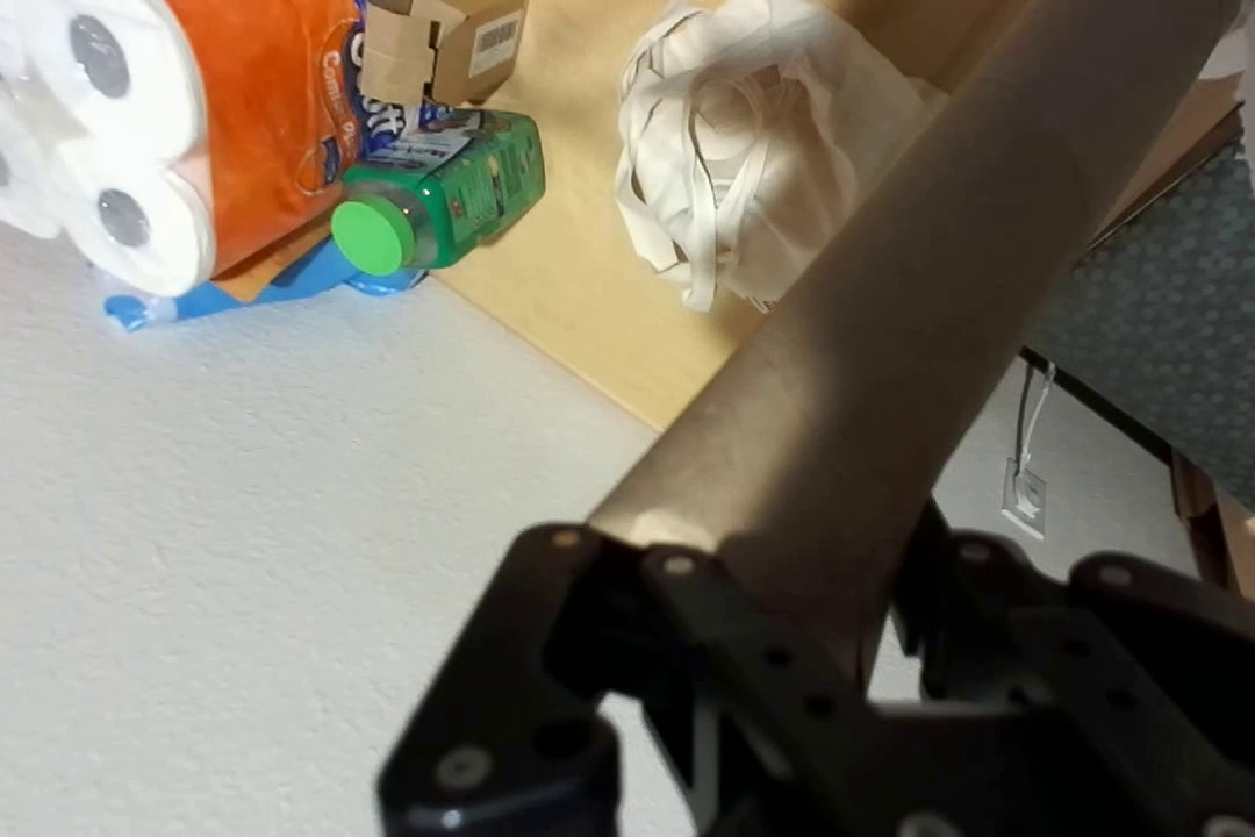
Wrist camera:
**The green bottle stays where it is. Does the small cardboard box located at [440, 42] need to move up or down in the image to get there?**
down

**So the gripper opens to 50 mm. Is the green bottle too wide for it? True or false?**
true

